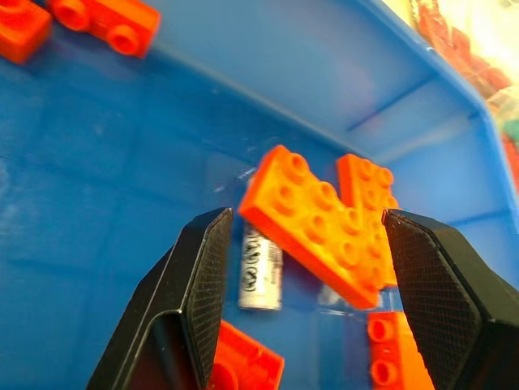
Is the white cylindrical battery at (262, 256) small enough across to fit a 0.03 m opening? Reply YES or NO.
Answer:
YES.
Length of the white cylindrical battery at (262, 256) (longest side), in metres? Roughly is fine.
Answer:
0.03
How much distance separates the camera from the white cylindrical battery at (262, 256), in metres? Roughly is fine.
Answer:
0.12
